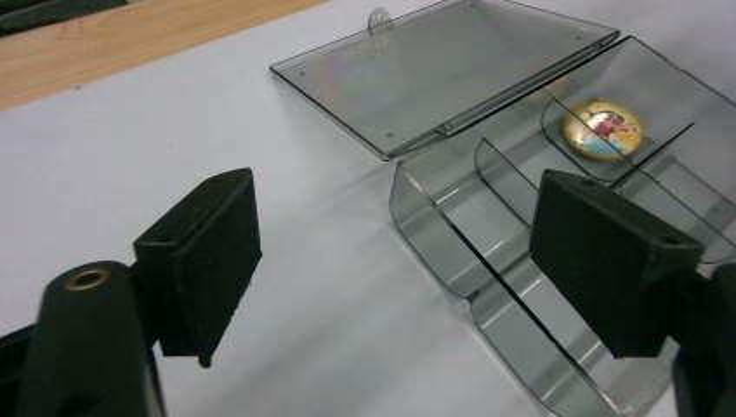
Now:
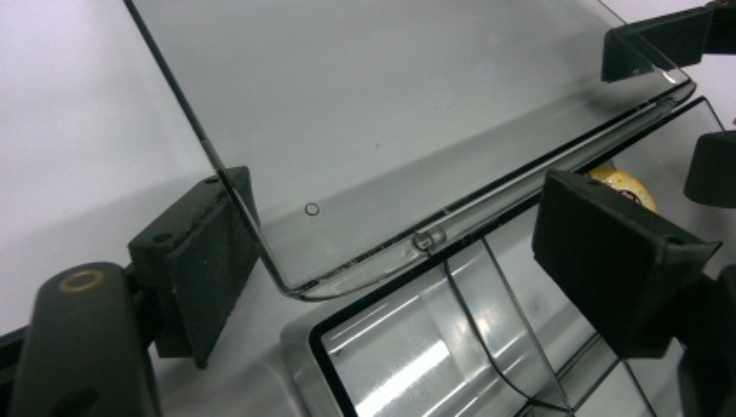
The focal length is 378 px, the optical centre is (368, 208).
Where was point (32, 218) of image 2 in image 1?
[273, 180]
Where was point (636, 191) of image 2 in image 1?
[611, 109]
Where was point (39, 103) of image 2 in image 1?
[265, 137]
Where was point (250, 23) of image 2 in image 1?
[344, 83]
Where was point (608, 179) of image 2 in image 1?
[588, 108]
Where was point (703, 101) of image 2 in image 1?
[631, 38]
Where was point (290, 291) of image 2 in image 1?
[387, 155]
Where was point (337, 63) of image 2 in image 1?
[393, 89]
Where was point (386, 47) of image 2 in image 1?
[418, 75]
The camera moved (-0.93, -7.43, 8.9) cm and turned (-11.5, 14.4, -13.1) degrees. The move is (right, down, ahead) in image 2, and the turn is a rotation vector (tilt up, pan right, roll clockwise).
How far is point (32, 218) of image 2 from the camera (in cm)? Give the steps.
Match in image 1: (273, 180)
Lens distortion: small
With the camera's turn undone = (273, 180) rotated by (11.5, -14.4, 13.1) degrees = (176, 58)
Parallax in y = 58 − 218 = -160 px
Pixels from centre = 58 − 208 = -150 px
Depth = (focal length × move down − pixels from centre × move ahead) ÷ parallax = (378 × (-7.43) − (-150) × 8.9) ÷ (-160) = (-2808.54 − (-1335)) ÷ (-160) = -1473.54 ÷ (-160) = 9.2 cm
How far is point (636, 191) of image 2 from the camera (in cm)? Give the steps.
Match in image 1: (611, 109)
Lens distortion: small
With the camera's turn undone = (611, 109) rotated by (11.5, -14.4, 13.1) degrees = (526, 86)
Parallax in x = 526 − 636 = -110 px
Pixels from centre = 526 − 368 = 158 px
Depth = (focal length × move right − pixels from centre × move ahead) ÷ parallax = (378 × (-0.93) − 158 × 8.9) ÷ (-110) = (-351.54 − 1406.2) ÷ (-110) = -1757.74 ÷ (-110) = 16.0 cm
